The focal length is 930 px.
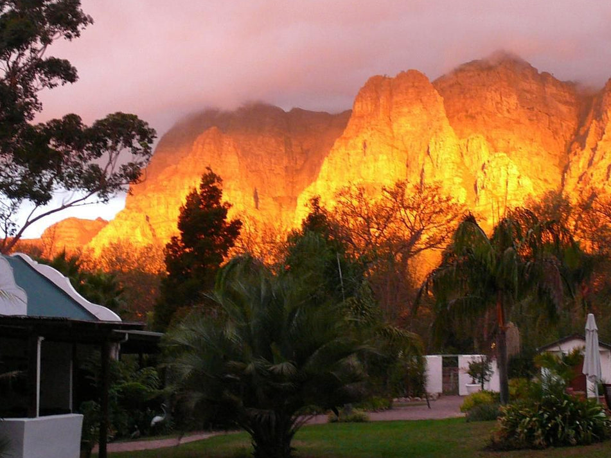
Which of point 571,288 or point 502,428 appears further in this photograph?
point 571,288

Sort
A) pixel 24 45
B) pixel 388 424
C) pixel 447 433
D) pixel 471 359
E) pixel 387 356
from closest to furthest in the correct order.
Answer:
pixel 387 356 → pixel 447 433 → pixel 388 424 → pixel 24 45 → pixel 471 359

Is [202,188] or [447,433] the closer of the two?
[447,433]

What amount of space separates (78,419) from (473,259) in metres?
8.48

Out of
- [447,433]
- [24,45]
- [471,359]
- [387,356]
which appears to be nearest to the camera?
[387,356]

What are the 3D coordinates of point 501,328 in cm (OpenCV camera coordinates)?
(386, 197, 1809)

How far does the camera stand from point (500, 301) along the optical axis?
60.6ft

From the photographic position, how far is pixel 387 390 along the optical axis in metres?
28.9

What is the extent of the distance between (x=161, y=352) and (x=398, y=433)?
4.94 meters

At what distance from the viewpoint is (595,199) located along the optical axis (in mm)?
52347

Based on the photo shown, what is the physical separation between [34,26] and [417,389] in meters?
18.2

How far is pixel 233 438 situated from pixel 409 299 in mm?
24700

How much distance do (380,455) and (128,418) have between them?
7.86 m

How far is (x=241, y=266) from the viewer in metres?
19.4

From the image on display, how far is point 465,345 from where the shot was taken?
46.7 metres

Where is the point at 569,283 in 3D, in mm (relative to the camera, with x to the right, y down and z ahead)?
(5415, 1124, 18732)

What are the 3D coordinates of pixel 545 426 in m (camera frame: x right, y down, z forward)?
(3.47, 2.86, 13.29)

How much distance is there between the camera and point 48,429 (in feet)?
41.7

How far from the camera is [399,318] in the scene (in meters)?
41.0

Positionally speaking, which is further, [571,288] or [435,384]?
[435,384]

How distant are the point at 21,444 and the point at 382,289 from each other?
31.3m

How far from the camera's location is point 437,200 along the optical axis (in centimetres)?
4523

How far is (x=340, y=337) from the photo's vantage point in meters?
13.3
